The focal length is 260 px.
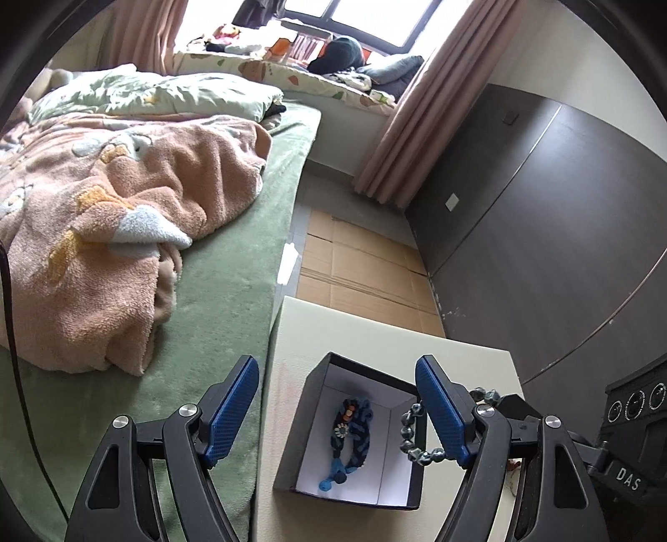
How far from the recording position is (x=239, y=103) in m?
0.502

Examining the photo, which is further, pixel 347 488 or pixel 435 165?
pixel 435 165

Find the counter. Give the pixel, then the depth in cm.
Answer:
(375, 338), 31.2 cm

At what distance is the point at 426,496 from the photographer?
192mm

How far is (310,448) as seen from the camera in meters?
0.192

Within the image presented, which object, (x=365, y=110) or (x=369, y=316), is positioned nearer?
(x=369, y=316)

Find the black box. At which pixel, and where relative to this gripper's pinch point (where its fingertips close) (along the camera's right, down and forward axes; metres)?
[300,438], offset (-0.025, 0.071, 0.030)

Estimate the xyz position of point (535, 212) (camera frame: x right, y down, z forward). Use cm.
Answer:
(76.0, -29.7, 72.3)

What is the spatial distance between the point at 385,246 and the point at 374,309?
48.5cm

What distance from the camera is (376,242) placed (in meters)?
1.341

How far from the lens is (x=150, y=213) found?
0.191m

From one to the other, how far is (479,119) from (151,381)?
1.758 metres

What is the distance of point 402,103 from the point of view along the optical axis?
1.127 m

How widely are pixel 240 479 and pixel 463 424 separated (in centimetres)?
18.2

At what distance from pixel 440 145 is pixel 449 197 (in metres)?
0.359

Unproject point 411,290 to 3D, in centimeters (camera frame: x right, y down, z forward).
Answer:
(36.0, 0.3, 118.7)

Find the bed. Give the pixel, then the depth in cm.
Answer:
(234, 267), 28.9 cm

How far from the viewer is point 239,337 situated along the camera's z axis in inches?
9.43

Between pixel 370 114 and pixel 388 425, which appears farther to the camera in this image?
pixel 370 114

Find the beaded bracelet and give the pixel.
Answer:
(411,434)

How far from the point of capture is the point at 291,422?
0.204 m
